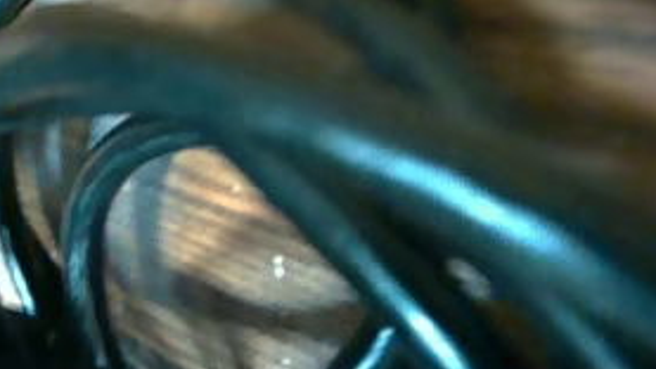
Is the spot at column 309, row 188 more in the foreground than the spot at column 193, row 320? Yes
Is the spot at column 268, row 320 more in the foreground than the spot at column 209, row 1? No
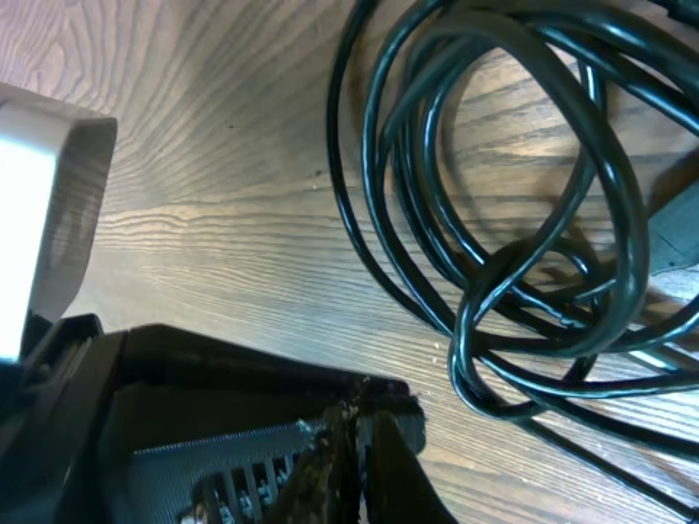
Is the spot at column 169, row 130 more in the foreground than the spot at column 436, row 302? No
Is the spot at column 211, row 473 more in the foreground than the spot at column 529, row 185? Yes
